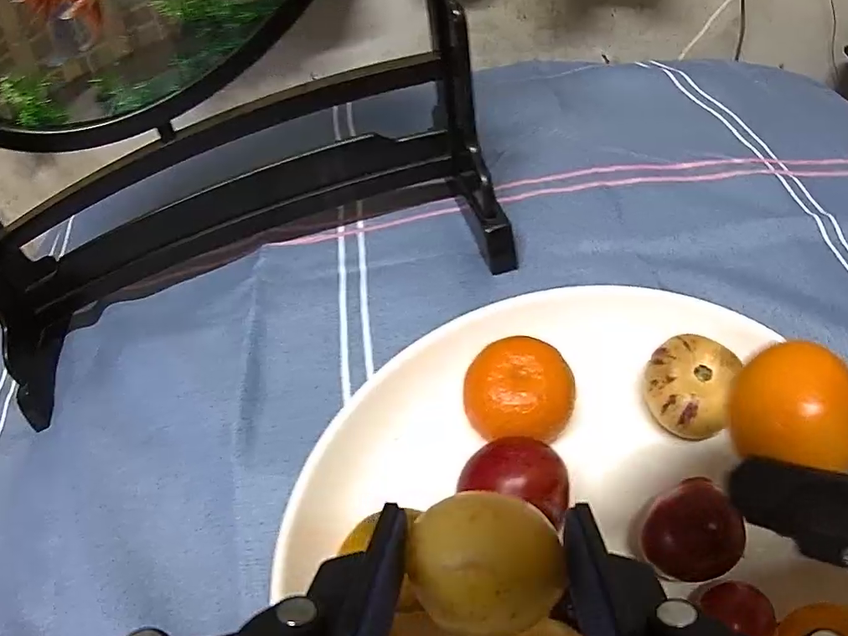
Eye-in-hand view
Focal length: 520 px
Which way the pale speckled fruit at pixel (683, 384) moves to reach the black stand at pixel (246, 187), left or right in the image: left.
For the black stand at pixel (246, 187) versus the pale speckled fruit at pixel (683, 384) in the camera frame, the vertical direction is up.
Moving the mandarin over to the white plate at pixel (348, 456) requires a horizontal shift in the frame to the left.
direction to move the yellow-green fruit at pixel (481, 577) to reach the white plate at pixel (348, 456), left or right: left
